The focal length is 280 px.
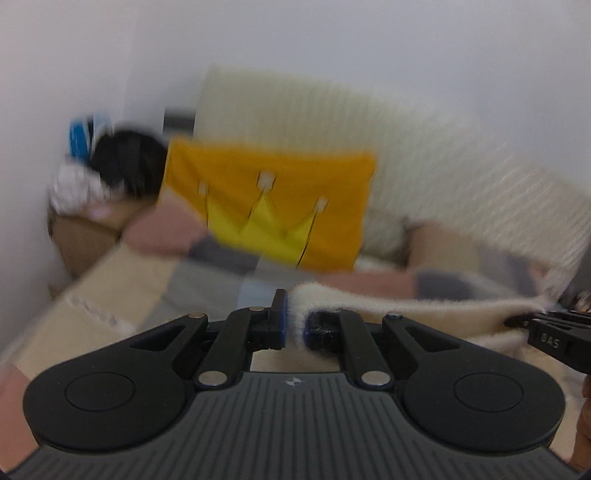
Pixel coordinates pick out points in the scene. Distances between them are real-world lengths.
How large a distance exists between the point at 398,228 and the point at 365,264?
16.4cm

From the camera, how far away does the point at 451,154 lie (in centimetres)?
76.3

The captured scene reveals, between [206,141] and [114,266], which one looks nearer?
[114,266]

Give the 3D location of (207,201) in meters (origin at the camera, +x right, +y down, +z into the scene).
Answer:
(-0.246, -0.087, 0.745)

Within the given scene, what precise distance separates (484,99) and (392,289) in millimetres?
755

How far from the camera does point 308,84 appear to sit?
76.7cm

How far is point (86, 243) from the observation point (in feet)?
2.350

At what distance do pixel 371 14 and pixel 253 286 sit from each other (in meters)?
0.941

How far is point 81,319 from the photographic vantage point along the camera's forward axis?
1.302 feet

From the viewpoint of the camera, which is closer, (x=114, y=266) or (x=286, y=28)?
(x=114, y=266)

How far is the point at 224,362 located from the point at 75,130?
117.3 centimetres

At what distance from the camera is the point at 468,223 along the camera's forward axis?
810 mm

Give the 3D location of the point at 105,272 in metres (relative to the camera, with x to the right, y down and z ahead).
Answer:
(-0.439, 0.093, 0.527)

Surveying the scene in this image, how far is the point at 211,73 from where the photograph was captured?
792mm

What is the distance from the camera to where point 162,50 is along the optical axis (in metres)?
0.861

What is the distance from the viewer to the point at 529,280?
713 millimetres

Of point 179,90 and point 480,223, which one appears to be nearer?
point 480,223

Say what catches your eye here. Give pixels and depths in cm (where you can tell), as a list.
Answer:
- yellow crown cushion [273,211]: 74.3 cm
- cardboard box [85,240]: 71.0 cm
- cream fleecy garment [414,310]
